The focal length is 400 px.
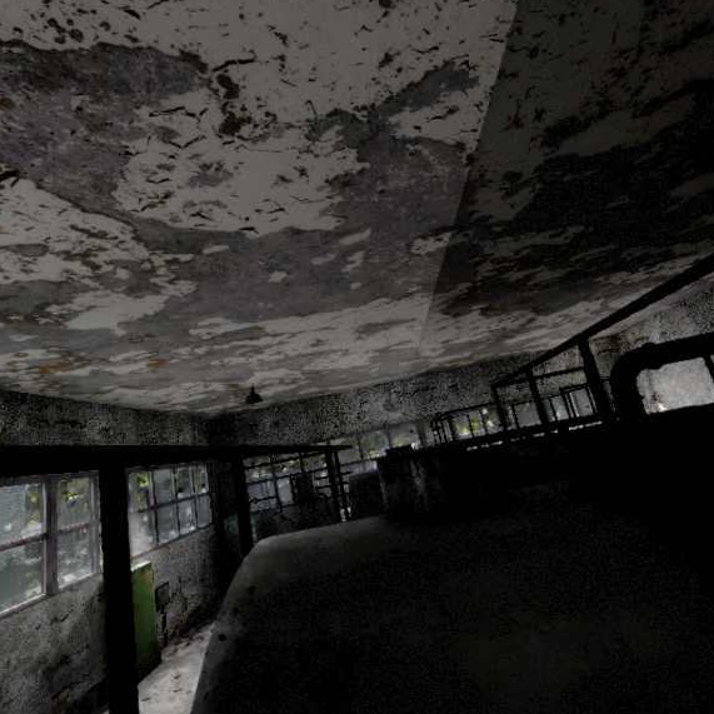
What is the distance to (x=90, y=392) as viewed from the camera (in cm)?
962

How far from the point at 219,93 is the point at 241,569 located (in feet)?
10.9

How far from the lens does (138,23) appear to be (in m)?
2.30

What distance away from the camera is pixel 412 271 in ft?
21.6

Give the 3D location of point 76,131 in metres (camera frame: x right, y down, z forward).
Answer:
(-2.07, -1.66, 2.89)

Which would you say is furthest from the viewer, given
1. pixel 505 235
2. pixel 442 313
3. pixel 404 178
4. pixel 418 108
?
pixel 442 313

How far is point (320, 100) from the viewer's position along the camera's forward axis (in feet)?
10.1

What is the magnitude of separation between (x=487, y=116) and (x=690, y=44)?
1637 mm

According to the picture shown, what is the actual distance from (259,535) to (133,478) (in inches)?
339

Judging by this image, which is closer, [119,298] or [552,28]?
[552,28]

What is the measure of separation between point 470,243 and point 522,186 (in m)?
1.26

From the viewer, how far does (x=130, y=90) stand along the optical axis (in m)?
2.68

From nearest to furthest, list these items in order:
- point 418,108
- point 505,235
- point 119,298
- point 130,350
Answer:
1. point 418,108
2. point 119,298
3. point 505,235
4. point 130,350

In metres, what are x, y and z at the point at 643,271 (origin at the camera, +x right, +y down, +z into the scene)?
(6.53, -1.94, 9.26)

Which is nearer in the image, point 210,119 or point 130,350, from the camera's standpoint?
point 210,119

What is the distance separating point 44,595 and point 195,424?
839 centimetres

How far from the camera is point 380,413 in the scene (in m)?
17.6

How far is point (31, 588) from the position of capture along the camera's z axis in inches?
1010

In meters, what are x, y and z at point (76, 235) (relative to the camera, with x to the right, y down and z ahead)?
(-2.85, -1.23, 4.00)

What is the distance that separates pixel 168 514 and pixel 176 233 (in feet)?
178

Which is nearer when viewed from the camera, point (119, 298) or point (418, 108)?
point (418, 108)

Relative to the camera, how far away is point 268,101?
298 cm

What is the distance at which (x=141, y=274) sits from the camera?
195 inches
